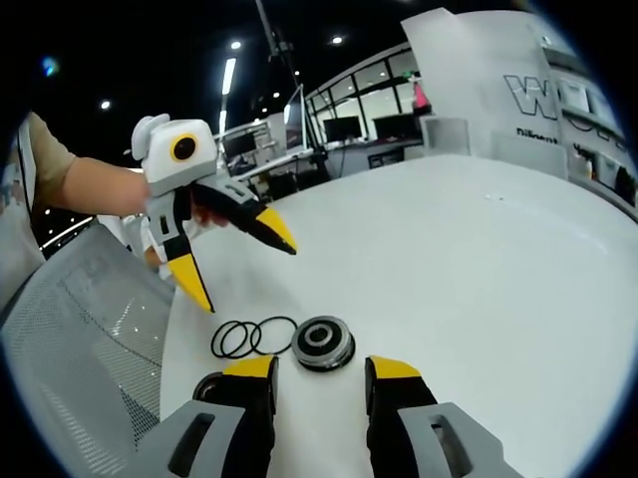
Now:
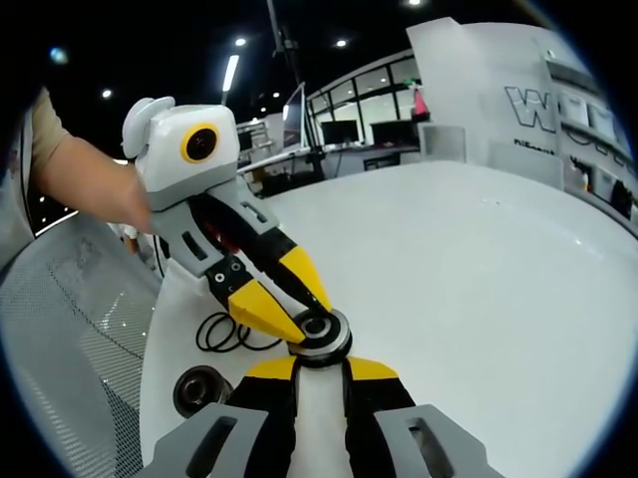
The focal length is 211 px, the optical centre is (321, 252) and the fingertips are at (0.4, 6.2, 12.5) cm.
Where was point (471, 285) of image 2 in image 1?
[472, 286]
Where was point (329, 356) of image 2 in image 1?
[332, 361]
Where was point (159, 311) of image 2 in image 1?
[174, 319]
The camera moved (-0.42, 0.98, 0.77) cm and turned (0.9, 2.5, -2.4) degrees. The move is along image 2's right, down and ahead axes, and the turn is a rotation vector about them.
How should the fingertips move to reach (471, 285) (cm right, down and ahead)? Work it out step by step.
Match in image 1: (472, 286)
Lens distortion: too large to triangulate
Estimated depth ≈ 15.6 cm
Right of the camera ≈ 13.6 cm
Down from the camera ≈ 3.0 cm
From the fingertips = (right, down, depth) − fingertips = (13.6, 3.0, 15.6) − (0.4, 6.2, 12.5) = (13.2, -3.2, 3.1) cm
Between the fingers? no
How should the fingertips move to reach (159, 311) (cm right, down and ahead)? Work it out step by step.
Match in image 1: (174, 319)
Lens distortion: too large to triangulate
Estimated depth ≈ 19.2 cm
Right of the camera ≈ -19.4 cm
Down from the camera ≈ 7.0 cm
From the fingertips = (right, down, depth) − fingertips = (-19.4, 7.0, 19.2) − (0.4, 6.2, 12.5) = (-19.8, 0.8, 6.7) cm
Between the fingers? no
